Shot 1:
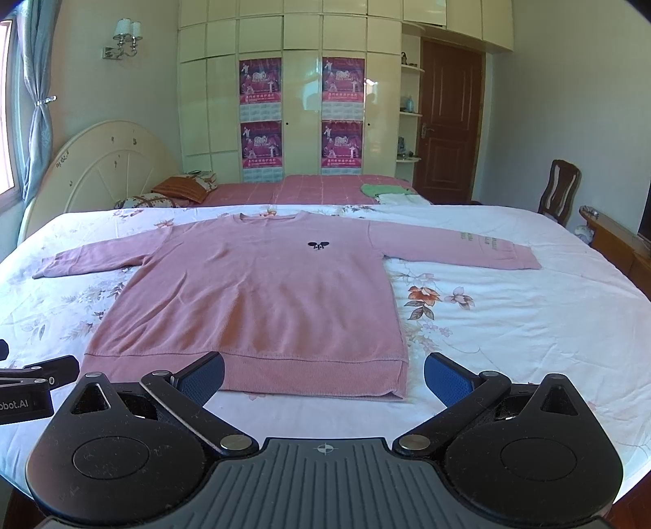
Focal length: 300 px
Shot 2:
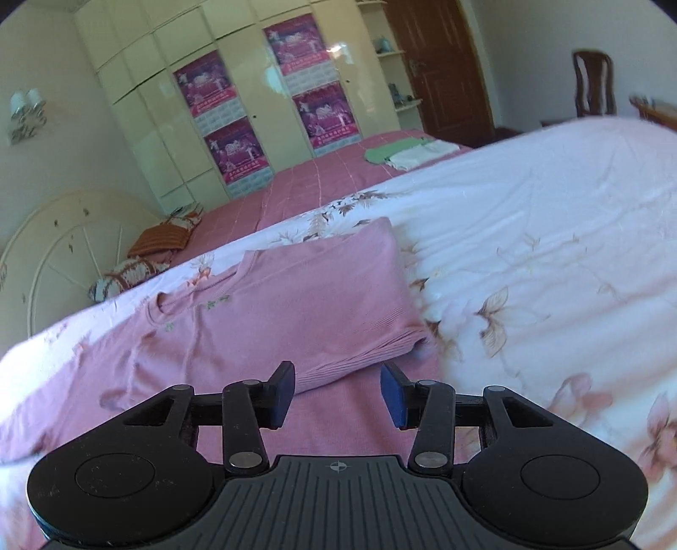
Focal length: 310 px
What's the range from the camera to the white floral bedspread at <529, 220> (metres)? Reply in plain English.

From the viewpoint of this photo, the white floral bedspread at <529, 220> is 0.28 metres away.

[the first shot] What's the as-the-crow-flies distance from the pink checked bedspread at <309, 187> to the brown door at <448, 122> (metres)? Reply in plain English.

The direct distance between the pink checked bedspread at <309, 187> and the brown door at <448, 122> works out to 1.97 metres.

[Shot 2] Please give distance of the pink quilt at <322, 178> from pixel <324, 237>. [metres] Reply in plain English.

In the real scene, the pink quilt at <322, 178> and pixel <324, 237> are separated by 1.16 metres, point to point.

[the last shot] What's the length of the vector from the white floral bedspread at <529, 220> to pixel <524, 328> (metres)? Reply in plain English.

Straight-line distance, the white floral bedspread at <529, 220> to pixel <524, 328>: 0.15 metres.

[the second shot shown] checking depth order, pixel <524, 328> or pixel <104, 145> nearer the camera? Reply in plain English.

Of pixel <524, 328> and pixel <104, 145>, the one in front from the camera's view is pixel <524, 328>.

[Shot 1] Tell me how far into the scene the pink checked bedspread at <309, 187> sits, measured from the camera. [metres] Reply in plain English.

Looking through the camera, the pink checked bedspread at <309, 187> is about 1.92 metres away.

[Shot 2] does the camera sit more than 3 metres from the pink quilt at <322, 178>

no

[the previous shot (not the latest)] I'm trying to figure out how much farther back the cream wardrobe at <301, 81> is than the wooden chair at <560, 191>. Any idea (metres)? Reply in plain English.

From the viewpoint, the cream wardrobe at <301, 81> is farther than the wooden chair at <560, 191> by approximately 0.39 metres.

